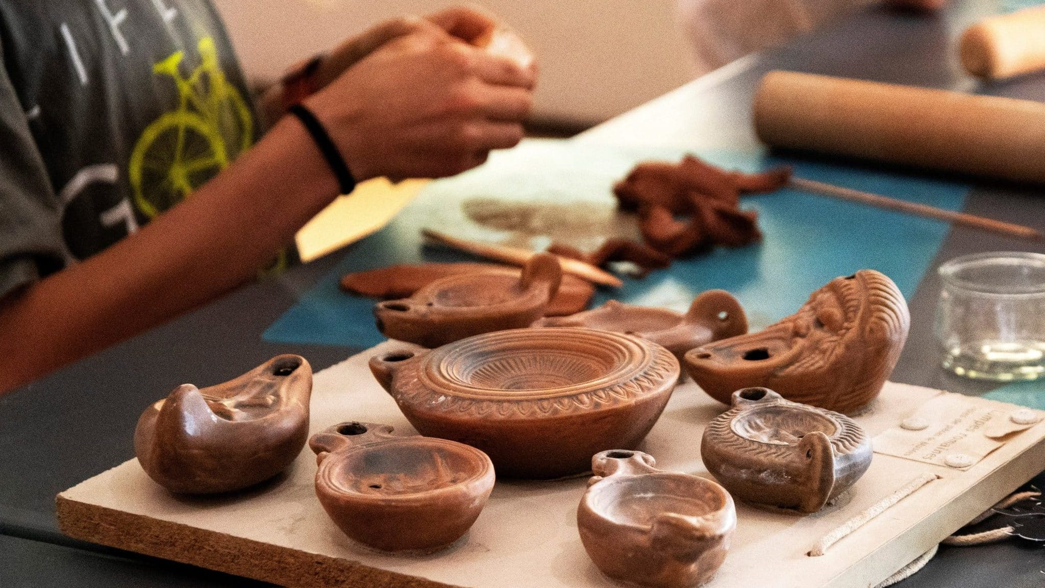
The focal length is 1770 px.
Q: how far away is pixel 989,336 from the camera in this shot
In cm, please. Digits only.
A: 82.5
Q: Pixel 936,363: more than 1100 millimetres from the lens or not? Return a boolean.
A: false
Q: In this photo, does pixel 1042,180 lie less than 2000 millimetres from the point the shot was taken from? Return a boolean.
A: true
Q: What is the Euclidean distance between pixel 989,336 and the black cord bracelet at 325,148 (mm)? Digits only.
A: 380
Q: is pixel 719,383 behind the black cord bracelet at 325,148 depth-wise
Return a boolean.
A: false
